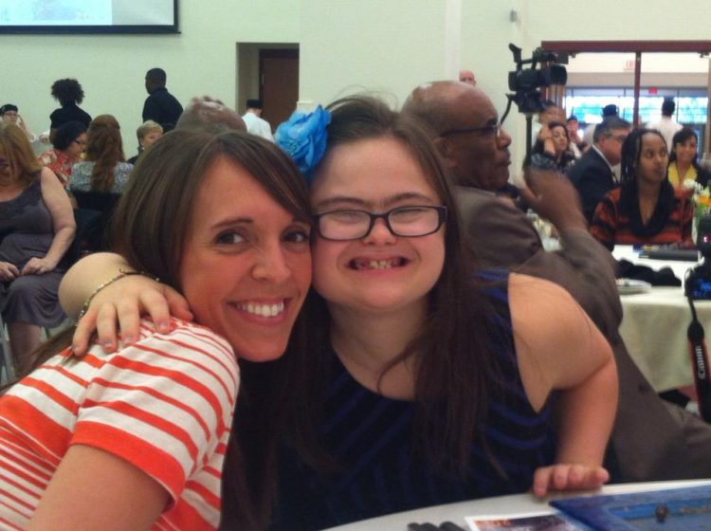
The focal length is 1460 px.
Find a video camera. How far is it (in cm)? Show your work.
Position in the image: (533, 83)
Opposite edges: (525, 159), (542, 48)
Span in pixels = sqrt((542 - 525)^2 + (159 - 48)^2) = 112 px
Real span: about 33.2 cm
Depth = focal length * real span / span in pixels = 1460 * 33.2 / 112 = 432.8 cm
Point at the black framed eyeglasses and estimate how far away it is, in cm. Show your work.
Position in the image: (391, 218)
Opposite edges: (316, 226), (446, 218)
Span in pixels = sqrt((446 - 316)^2 + (226 - 218)^2) = 130 px
Real span: about 13.1 cm
Depth = focal length * real span / span in pixels = 1460 * 13.1 / 130 = 147.1 cm
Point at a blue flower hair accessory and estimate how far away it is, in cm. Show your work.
Position in the image: (304, 138)
Opposite edges: (306, 181), (319, 105)
Span in pixels = sqrt((319 - 306)^2 + (181 - 105)^2) = 77 px
Real span: about 7.9 cm
Depth = focal length * real span / span in pixels = 1460 * 7.9 / 77 = 149.8 cm
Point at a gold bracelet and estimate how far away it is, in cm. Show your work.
Position in the image: (109, 283)
Opposite edges: (77, 317), (142, 271)
Span in pixels = sqrt((142 - 77)^2 + (317 - 271)^2) = 80 px
Real span: about 7.6 cm
Depth = focal length * real span / span in pixels = 1460 * 7.6 / 80 = 138.7 cm
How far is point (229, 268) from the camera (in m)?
1.342
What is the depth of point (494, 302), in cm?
153.6
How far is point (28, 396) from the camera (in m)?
1.202
